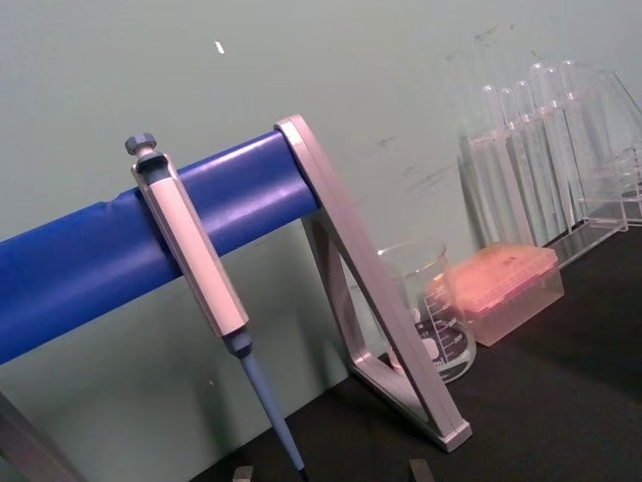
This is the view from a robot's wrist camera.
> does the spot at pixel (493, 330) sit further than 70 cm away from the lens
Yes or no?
No.
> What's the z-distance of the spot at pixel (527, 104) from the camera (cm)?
52.1 cm.
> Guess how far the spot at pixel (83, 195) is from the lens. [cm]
35.0 cm.
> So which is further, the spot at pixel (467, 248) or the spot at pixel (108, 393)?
The spot at pixel (467, 248).
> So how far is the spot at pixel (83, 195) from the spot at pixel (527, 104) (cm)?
53.2 cm.
